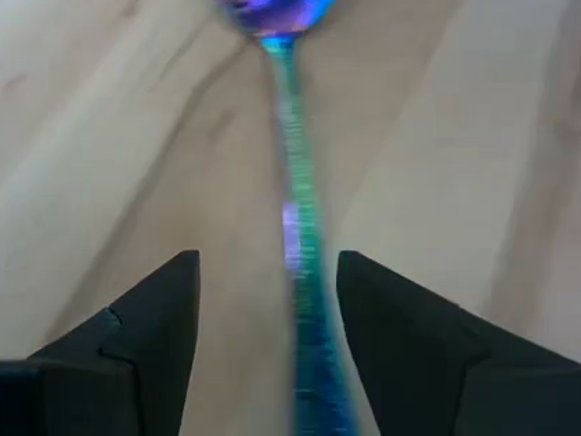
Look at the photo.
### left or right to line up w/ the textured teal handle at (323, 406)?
Right

